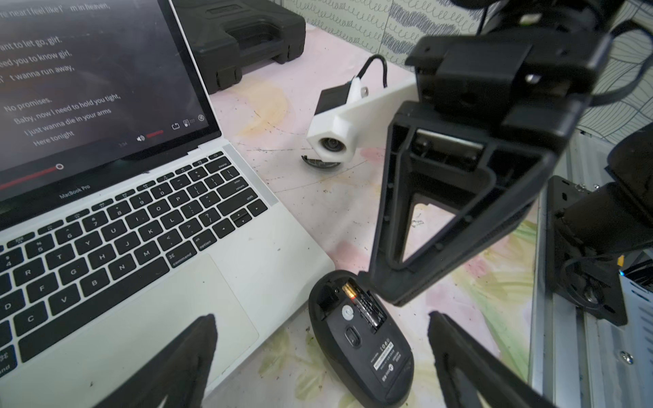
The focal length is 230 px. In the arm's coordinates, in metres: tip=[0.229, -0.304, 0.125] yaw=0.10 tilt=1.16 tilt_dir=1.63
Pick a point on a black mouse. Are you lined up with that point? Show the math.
Black mouse: pixel (357, 336)
Going straight down, the gripper lands at: (307, 362)
Gap right in the image ≈ 0.034 m
Gap up in the image ≈ 0.013 m
Image right, in the arm's axes = (cos(yaw), sin(yaw)) = (cos(0.10), sin(0.10)) = (0.995, 0.100)
Image up, in the arm's axes = (-sin(yaw), cos(yaw)) = (-0.100, 0.995)
Move = gap right × image right + gap up × image up = 0.034 × (0.995, 0.100) + 0.013 × (-0.100, 0.995) = (0.033, 0.016) m
New position = tip + move = (0.229, -0.304) + (0.033, 0.016) = (0.262, -0.288) m
Distance to move = √(0.033² + 0.016²) = 0.037 m
Lined up (within 0.02 m)? 0.037 ≥ 0.02, so no
